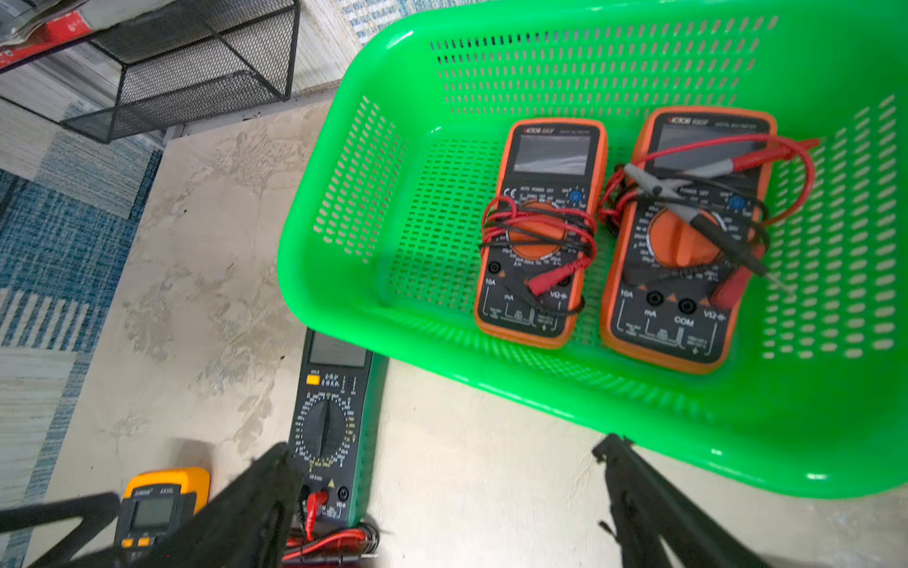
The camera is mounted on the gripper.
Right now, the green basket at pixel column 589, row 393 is 0.10 m from the gripper tips.
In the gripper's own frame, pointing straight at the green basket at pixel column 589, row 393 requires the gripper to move down.
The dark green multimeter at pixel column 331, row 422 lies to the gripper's left.
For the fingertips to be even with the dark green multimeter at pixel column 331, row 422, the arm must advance 0.14 m.
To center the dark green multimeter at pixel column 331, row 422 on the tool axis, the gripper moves 0.11 m left and 0.14 m down.
